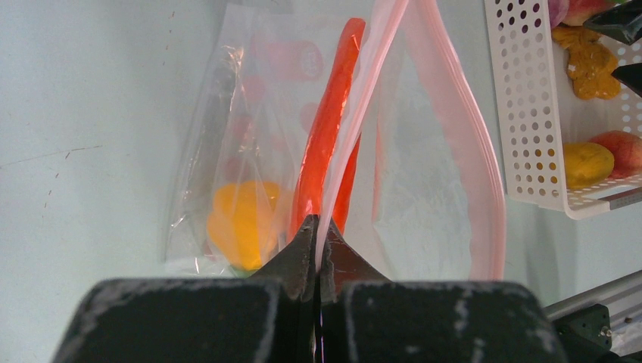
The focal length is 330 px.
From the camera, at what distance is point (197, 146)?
310mm

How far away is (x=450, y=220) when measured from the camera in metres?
0.394

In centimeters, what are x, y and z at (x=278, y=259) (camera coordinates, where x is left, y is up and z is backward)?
(1.3, -2.2, -9.3)

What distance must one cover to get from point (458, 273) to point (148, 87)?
1.305 ft

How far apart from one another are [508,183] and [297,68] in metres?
0.293

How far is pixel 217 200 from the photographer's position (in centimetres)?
31.8

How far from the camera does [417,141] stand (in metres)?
0.377

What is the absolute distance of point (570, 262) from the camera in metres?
0.452

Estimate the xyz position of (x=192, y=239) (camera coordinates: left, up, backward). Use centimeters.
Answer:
(12.6, -5.6, -31.3)

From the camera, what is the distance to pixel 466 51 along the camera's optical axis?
390 millimetres

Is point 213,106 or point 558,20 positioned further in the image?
point 558,20

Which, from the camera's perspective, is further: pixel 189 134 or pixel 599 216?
pixel 599 216

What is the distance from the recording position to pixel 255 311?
0.033 m

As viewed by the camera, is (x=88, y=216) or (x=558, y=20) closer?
(x=88, y=216)

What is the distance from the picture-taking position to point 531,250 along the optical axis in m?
0.432

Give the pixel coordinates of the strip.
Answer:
(484, 174)

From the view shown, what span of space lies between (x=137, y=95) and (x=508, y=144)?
410 mm

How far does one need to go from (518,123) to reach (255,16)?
316 millimetres
